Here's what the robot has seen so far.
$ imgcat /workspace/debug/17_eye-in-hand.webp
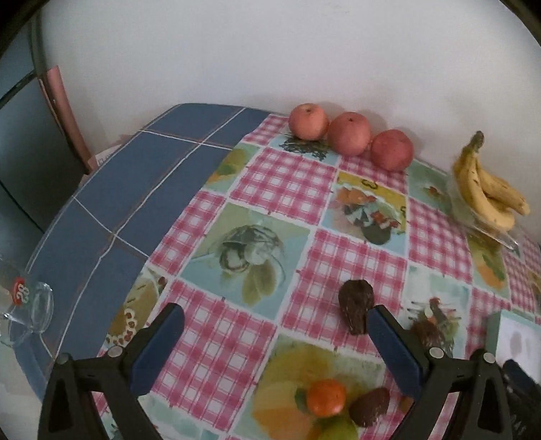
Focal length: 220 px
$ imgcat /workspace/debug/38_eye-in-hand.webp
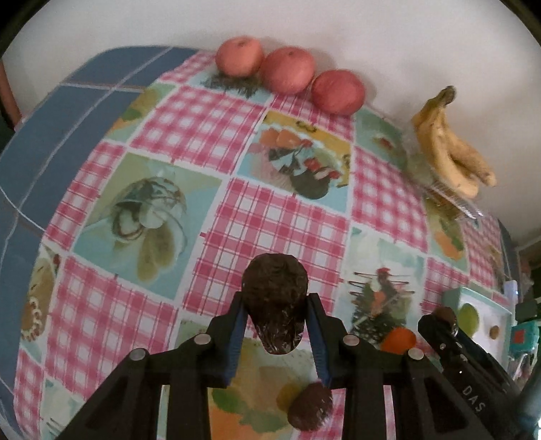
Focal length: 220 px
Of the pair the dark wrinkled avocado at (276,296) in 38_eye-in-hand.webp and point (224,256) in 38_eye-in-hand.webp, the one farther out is point (224,256) in 38_eye-in-hand.webp.
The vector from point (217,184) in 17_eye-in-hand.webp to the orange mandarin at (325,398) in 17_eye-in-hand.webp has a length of 28.4 centimeters.
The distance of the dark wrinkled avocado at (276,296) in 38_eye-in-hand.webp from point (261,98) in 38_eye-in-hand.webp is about 25.6 centimeters.
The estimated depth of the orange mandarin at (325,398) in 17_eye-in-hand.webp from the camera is 12.9 centimeters.
